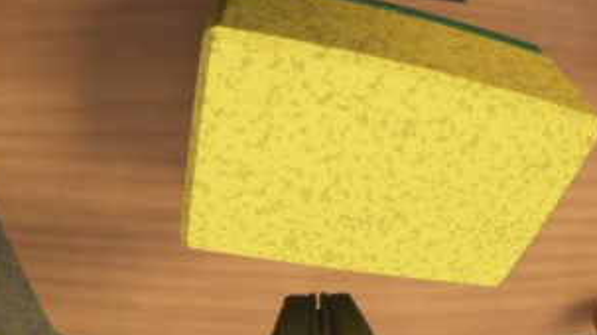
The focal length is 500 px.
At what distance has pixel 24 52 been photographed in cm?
12.8

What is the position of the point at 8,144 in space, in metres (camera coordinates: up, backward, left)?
(0.008, -0.148, 0.096)

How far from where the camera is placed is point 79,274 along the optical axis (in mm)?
188

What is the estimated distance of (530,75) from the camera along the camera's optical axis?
10.6 centimetres

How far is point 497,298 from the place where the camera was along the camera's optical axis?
202 millimetres

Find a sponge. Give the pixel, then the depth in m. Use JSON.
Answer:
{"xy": [375, 136], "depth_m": 0.099}

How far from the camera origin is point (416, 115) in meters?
0.10

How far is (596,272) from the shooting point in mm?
195

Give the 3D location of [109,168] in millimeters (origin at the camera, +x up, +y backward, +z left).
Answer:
(0, -155, 61)

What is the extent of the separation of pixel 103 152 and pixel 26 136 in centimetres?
2.7

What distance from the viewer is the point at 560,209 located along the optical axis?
17.0 cm

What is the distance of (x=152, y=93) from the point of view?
138 mm
